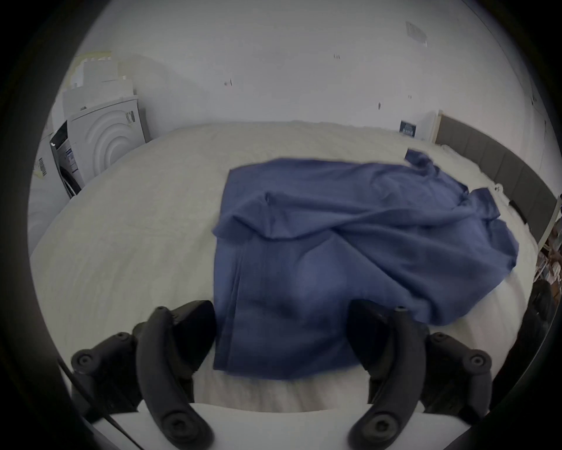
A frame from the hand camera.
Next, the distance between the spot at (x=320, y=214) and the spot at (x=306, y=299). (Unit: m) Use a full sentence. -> The spot at (x=320, y=214) and the spot at (x=306, y=299) are 0.089 metres apart.
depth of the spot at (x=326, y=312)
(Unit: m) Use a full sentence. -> Seen from the camera, the spot at (x=326, y=312) lies at a depth of 0.103 metres.
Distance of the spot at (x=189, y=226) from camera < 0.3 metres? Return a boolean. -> true
